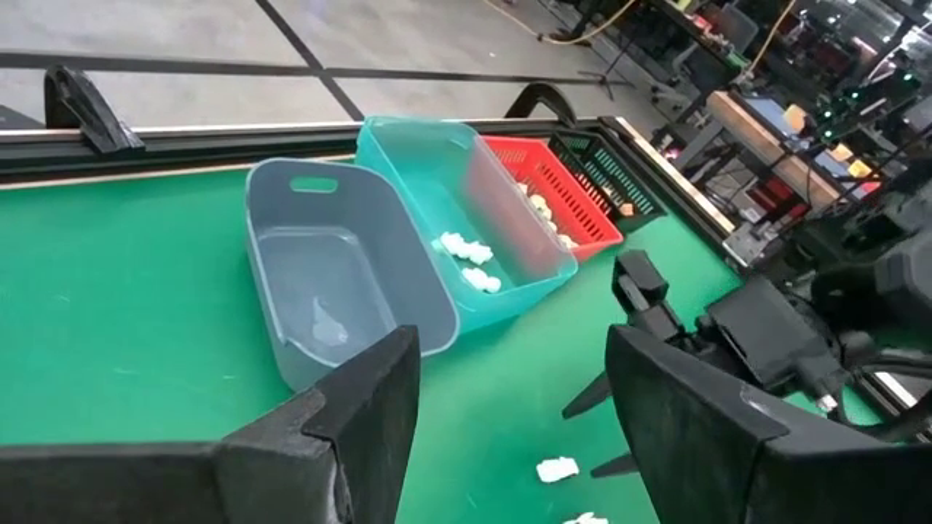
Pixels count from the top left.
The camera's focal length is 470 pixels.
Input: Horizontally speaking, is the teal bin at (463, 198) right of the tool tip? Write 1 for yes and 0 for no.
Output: 0
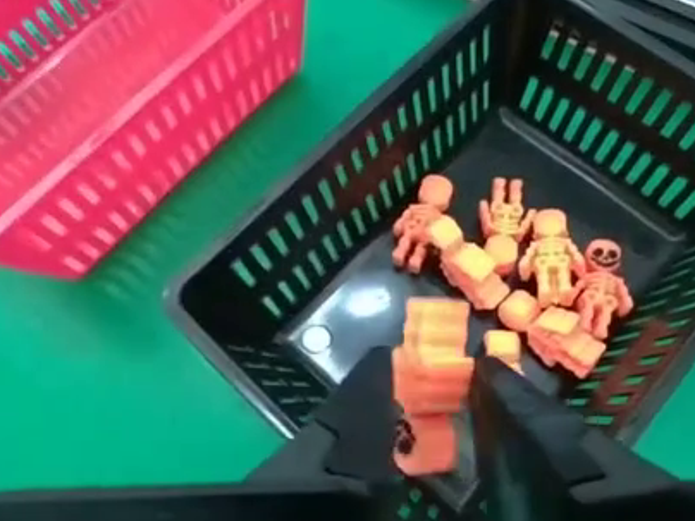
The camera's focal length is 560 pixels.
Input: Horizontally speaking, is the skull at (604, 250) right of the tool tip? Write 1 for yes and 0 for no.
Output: 1
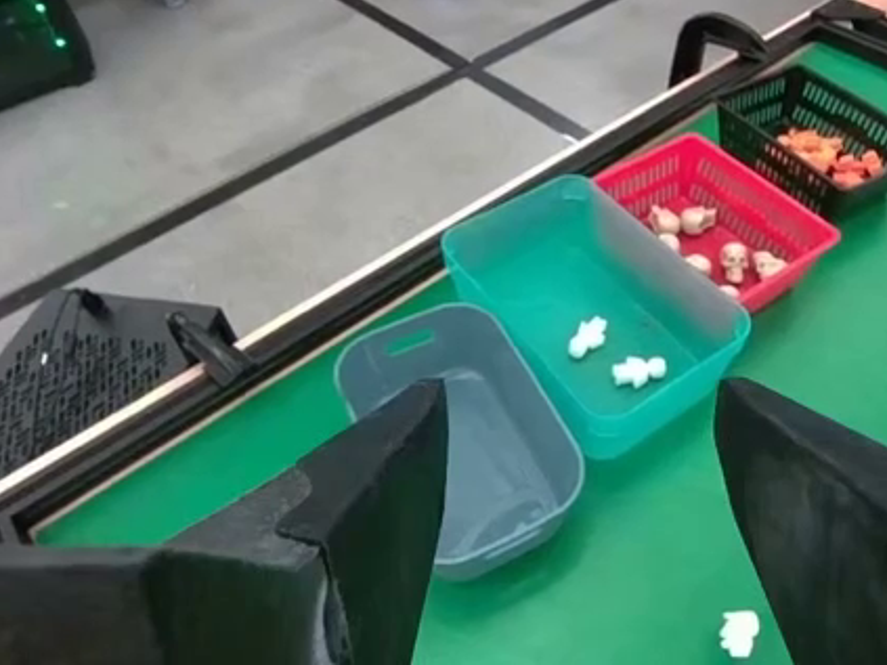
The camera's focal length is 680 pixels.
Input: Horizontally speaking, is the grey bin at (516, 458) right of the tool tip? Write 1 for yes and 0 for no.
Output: 0
